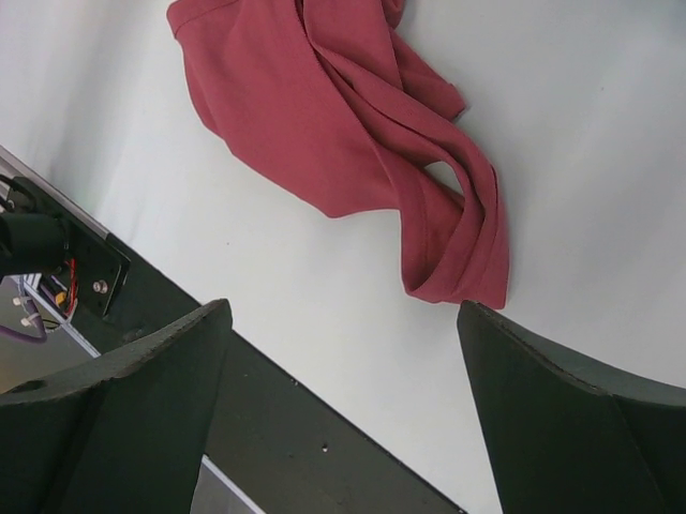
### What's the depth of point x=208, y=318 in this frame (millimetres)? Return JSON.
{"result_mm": 127}

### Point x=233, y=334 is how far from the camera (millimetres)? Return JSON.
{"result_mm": 371}

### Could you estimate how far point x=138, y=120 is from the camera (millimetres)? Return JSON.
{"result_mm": 404}

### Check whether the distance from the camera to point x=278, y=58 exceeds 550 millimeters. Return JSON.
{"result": false}

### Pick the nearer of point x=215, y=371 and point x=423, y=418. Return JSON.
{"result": "point x=215, y=371"}

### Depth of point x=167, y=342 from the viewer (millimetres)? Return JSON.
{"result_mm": 103}

